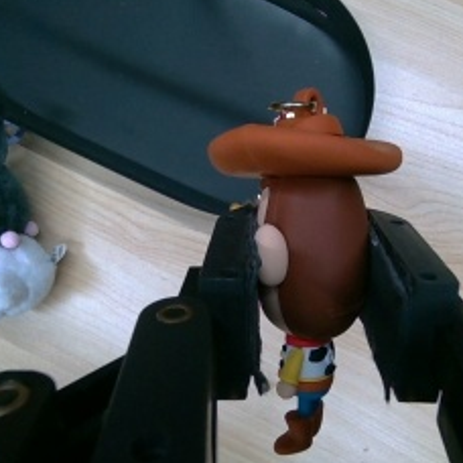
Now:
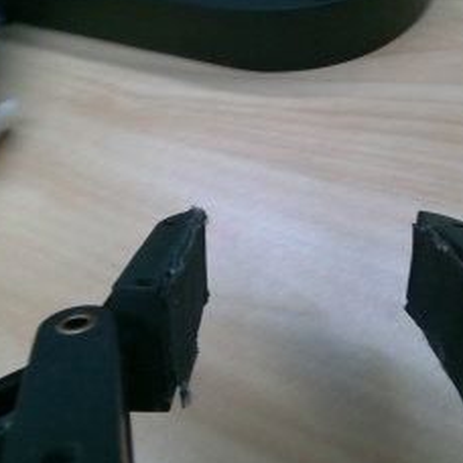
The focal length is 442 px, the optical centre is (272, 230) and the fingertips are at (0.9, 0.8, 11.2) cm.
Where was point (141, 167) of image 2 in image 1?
[154, 291]
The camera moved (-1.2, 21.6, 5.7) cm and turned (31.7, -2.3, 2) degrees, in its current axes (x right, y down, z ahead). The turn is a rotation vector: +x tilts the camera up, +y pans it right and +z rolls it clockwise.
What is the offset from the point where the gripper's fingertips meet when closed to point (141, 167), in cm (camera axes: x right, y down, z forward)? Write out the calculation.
Same point in image 1: (154, 291)
Lens distortion: small
Without the rotation = (154, 291) rotated by (-31.7, 2.3, -2) degrees = (150, 598)
Parallax in y = 598 - 167 = 431 px
Pixels from centre = 598 - 230 = 368 px
Depth = (focal length × move down - pixels from centre × move ahead) / parallax = (442 × 21.6 - 368 × 5.7) / 431 = (9547.2 - 2097.6) / 431 = 7449.6 / 431 = 17.3 cm
Right of the camera = (x - centre x) × depth / focal length = (141 - 272) × 17.3 / 442 = -5.1 cm
Down from the camera = (y - centre y) × depth / focal length = (167 - 230) × 17.3 / 442 = -2.5 cm
Offset = (right, down, depth) - fingertips = (-5.1, -2.5, 17.3) - (0.9, 0.8, 11.2) = (-6.0, -3.3, 6.1) cm
Would closing now pinch that exact spot? no
